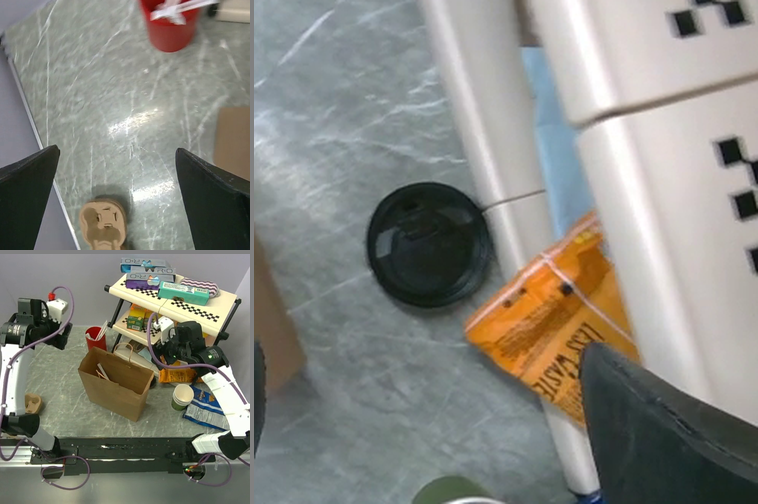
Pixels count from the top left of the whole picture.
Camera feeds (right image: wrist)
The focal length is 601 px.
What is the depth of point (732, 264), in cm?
25.8
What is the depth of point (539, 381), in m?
0.42
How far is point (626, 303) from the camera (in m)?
0.27
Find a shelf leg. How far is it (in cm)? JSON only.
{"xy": [470, 84], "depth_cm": 45.6}
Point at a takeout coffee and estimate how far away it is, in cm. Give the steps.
Location: (430, 244)
Opposite edges: (408, 185), (448, 305)
Span in the image = sqrt((448 - 408)^2 + (305 - 185)^2) = 126 px
Real span ≈ 9.4 cm
Depth = focal length * real span / span in the image = 601 * 9.4 / 126 = 44.8 cm
